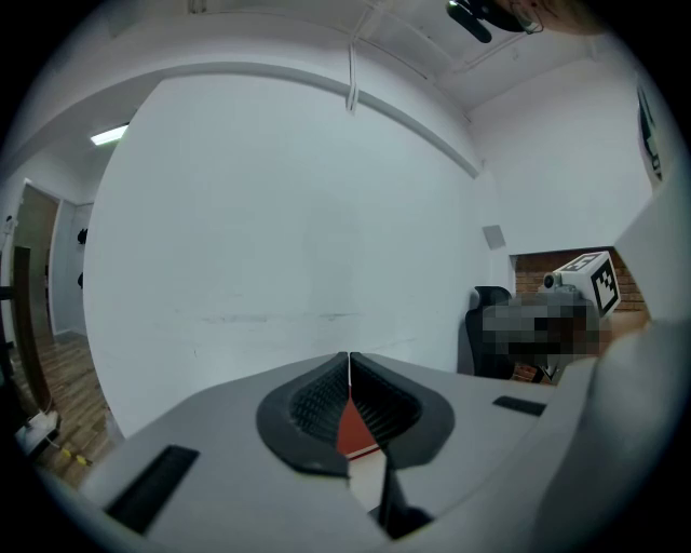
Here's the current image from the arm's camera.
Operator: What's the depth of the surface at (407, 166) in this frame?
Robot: 70.4 centimetres
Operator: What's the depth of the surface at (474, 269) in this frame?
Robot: 94.9 centimetres
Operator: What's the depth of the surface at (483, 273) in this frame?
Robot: 101.7 centimetres
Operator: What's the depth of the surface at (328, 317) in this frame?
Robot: 52.8 centimetres
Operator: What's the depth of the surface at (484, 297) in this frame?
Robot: 83.9 centimetres
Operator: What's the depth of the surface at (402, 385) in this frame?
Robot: 6.5 centimetres
